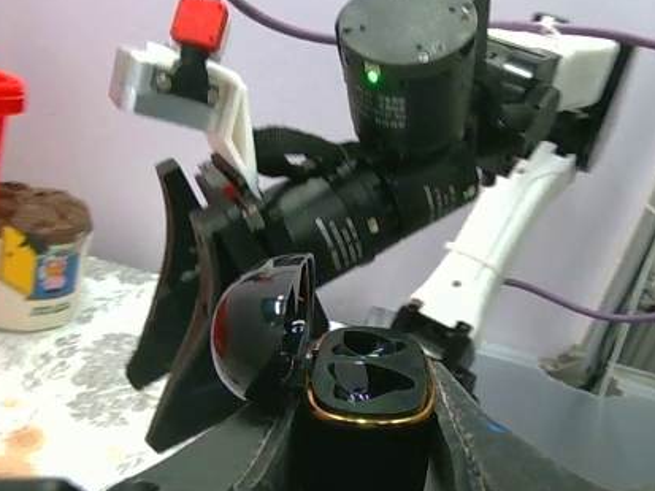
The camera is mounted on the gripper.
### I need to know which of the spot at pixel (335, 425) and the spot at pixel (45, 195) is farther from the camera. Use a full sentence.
Of the spot at pixel (335, 425) and the spot at pixel (45, 195), the one sitting further away is the spot at pixel (45, 195).

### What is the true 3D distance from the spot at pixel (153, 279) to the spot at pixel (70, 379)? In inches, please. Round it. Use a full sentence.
The actual distance between the spot at pixel (153, 279) and the spot at pixel (70, 379) is close to 9 inches.

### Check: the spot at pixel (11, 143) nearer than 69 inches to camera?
Yes

